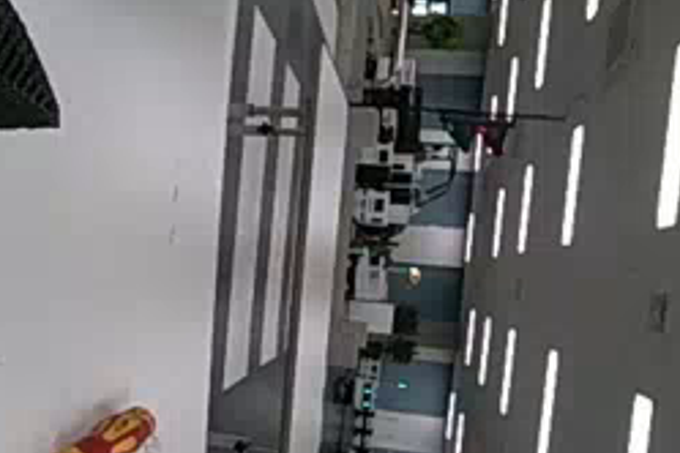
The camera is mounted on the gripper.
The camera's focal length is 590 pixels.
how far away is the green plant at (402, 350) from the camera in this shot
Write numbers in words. one thousand three hundred eighty-five centimetres
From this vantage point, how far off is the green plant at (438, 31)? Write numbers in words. one thousand two hundred fifty-seven centimetres
